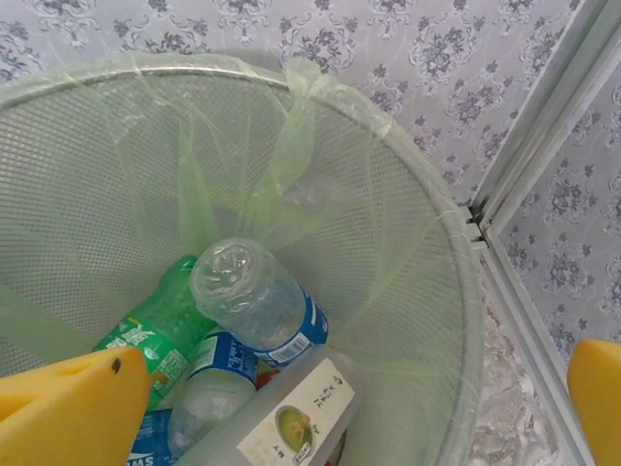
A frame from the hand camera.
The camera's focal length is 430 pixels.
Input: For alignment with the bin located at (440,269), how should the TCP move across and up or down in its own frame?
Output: right by 39 millimetres, down by 39 millimetres
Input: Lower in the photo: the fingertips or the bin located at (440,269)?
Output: the fingertips
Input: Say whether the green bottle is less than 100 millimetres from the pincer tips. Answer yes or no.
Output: no
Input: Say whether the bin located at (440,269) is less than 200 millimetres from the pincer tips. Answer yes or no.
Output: yes
